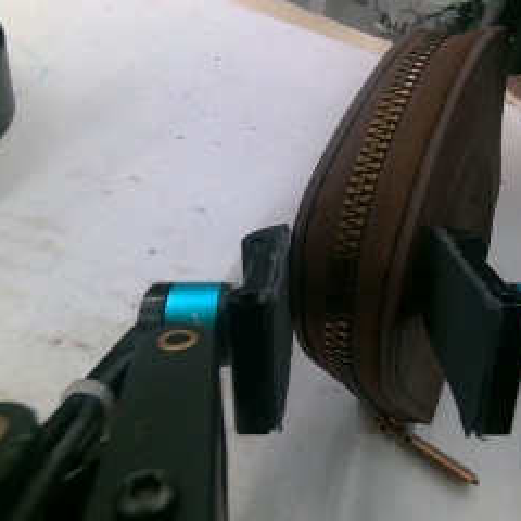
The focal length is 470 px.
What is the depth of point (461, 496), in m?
0.139
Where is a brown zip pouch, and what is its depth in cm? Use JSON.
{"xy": [404, 179], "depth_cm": 8.9}
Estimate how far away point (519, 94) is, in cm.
23.7
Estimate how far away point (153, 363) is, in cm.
6.7
